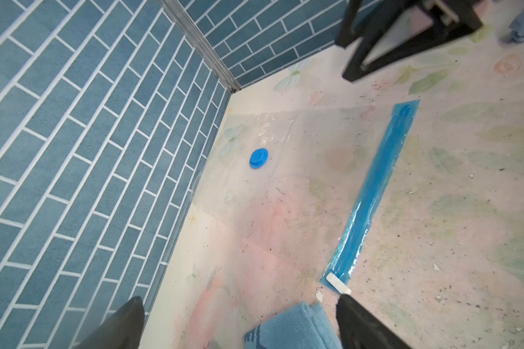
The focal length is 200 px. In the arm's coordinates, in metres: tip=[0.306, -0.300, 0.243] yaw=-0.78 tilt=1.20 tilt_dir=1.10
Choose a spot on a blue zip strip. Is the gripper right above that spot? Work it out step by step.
Blue zip strip: at (345, 257)
Where the gripper would land: (352, 321)
Gap right in the image ≈ 0.013 m, after correcting for the viewing angle (in raw pixels, the point is left of the landing spot)
Gap up in the image ≈ 0.071 m
Image right, in the arm's axes = (cos(yaw), sin(yaw)) = (cos(-0.78), sin(-0.78)) = (0.711, -0.703)
Image up, in the arm's axes = (-sin(yaw), cos(yaw)) = (0.703, 0.711)
Move = gap right * image right + gap up * image up = 0.013 * (0.711, -0.703) + 0.071 * (0.703, 0.711) = (0.059, 0.041) m
Target = tip + move = (0.306, -0.300) + (0.059, 0.041) = (0.365, -0.259) m
Length of the move = sqrt(0.059^2 + 0.041^2) = 0.072 m
Lined up (within 0.02 m)? 0.072 >= 0.02, so no
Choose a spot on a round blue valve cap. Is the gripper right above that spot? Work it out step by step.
Round blue valve cap: at (260, 154)
Where the gripper would land: (352, 321)
Gap right in the image ≈ -0.101 m
Gap up in the image ≈ 0.312 m
Image right, in the arm's axes = (cos(yaw), sin(yaw)) = (cos(-0.78), sin(-0.78)) = (0.711, -0.703)
Image up, in the arm's axes = (-sin(yaw), cos(yaw)) = (0.703, 0.711)
Move = gap right * image right + gap up * image up = -0.101 * (0.711, -0.703) + 0.312 * (0.703, 0.711) = (0.148, 0.293) m
Target = tip + move = (0.306, -0.300) + (0.148, 0.293) = (0.454, -0.007) m
Length of the move = sqrt(0.148^2 + 0.293^2) = 0.328 m
Lined up (within 0.02 m)? 0.328 >= 0.02, so no
